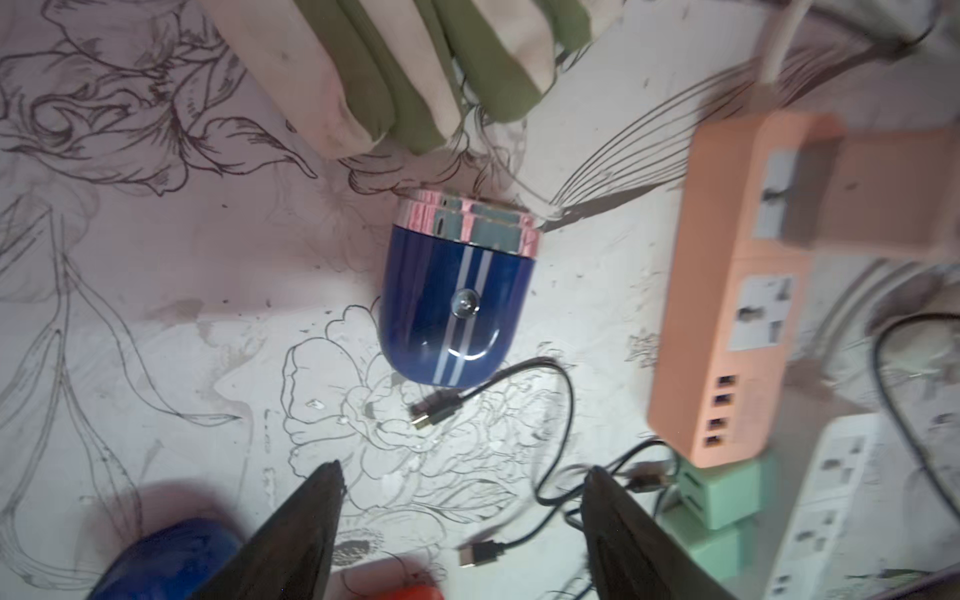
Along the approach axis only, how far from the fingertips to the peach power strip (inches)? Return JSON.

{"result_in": 3.0}

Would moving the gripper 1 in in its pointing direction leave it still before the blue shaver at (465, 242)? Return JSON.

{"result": true}

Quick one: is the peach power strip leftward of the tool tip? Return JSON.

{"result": false}

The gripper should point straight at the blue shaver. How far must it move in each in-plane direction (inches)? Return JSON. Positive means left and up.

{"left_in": 0.0, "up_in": 2.0}

